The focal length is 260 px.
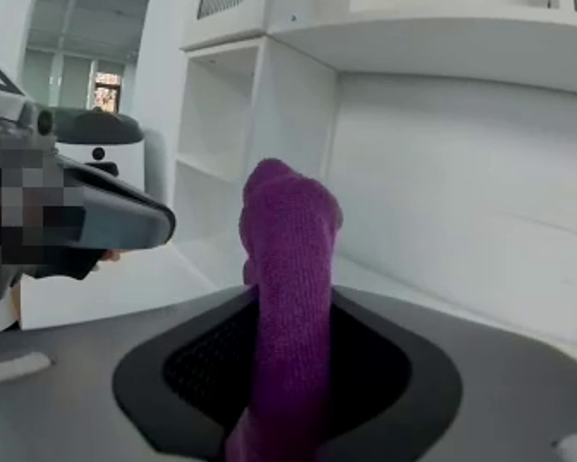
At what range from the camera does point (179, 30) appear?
950 mm

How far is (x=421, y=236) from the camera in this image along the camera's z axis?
1.633 feet

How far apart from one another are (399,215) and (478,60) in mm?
328

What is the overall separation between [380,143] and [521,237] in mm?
329

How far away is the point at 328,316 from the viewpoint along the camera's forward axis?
0.314 ft

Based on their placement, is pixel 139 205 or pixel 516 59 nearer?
pixel 139 205

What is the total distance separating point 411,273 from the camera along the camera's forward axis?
529 mm

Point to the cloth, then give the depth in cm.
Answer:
(289, 225), 9.7 cm

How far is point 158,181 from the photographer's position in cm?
128.4

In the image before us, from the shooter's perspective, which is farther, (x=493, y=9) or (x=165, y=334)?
(x=493, y=9)

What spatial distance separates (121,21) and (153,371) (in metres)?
4.700

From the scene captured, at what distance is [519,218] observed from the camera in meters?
0.371

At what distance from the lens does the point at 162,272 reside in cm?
58.6

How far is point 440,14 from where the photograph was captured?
0.178 m

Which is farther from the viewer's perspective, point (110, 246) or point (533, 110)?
point (533, 110)

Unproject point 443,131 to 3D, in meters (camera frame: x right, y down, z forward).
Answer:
(0.295, -0.174, 0.416)

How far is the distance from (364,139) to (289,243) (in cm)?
50.1

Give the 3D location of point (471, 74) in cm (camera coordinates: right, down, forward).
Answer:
(31.4, -24.6, 32.5)
